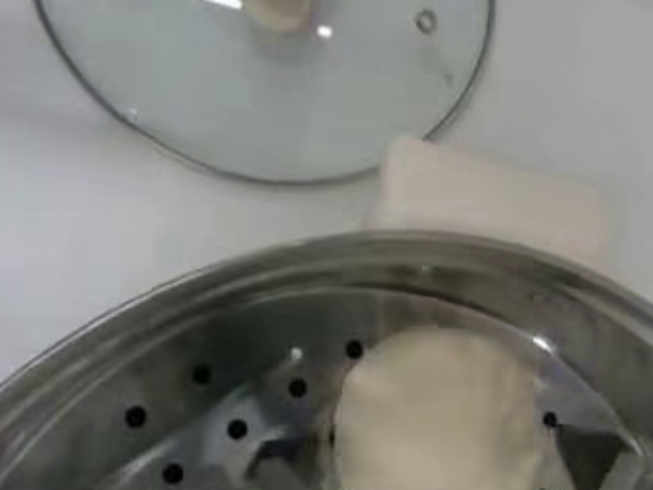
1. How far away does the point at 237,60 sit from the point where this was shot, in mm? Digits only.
403
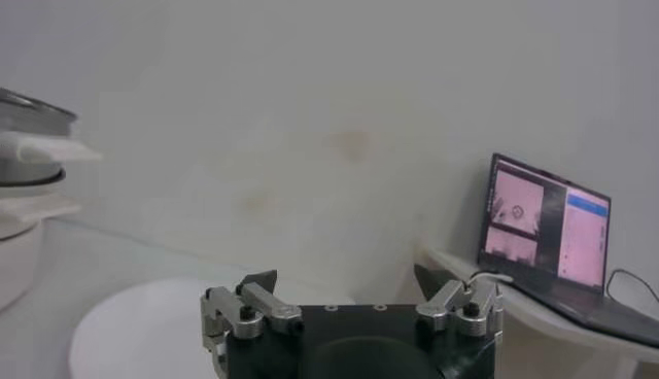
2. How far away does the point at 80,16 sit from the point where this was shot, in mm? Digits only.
606
